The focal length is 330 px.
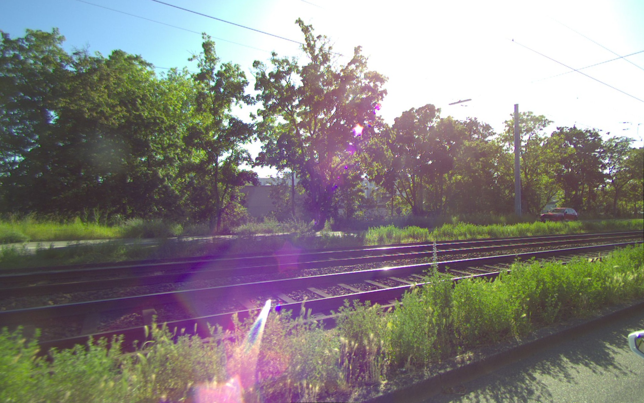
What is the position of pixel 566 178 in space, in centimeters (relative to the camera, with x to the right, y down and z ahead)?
(3631, -362, 4959)

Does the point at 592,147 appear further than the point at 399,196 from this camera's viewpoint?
Yes

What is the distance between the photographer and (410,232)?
13983 mm

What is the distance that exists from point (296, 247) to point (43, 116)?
2094 centimetres

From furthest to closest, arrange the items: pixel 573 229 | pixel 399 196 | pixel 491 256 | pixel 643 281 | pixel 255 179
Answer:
1. pixel 399 196
2. pixel 573 229
3. pixel 255 179
4. pixel 491 256
5. pixel 643 281

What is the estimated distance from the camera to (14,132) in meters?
22.9

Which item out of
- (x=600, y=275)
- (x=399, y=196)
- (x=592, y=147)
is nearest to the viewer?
(x=600, y=275)

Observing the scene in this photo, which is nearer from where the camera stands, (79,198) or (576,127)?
(79,198)

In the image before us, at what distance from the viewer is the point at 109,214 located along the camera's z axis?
21.4 m

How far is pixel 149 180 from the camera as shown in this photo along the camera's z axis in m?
21.8

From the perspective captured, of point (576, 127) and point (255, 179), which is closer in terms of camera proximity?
point (255, 179)

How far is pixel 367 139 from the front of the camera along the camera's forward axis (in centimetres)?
1838

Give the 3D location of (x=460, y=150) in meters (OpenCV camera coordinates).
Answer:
(13.77, -5.21, 33.36)

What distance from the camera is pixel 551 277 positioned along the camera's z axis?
4.48 m

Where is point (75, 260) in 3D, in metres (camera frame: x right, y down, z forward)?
(-5.69, 1.24, 7.55)

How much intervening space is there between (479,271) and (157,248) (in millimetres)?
8228

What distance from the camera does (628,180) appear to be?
59073 mm

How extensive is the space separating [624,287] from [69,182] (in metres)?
25.0

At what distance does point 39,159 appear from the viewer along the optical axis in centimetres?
1805

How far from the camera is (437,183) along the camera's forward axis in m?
34.8

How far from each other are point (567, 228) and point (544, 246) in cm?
993

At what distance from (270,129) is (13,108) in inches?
638

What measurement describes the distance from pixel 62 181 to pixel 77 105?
427 centimetres
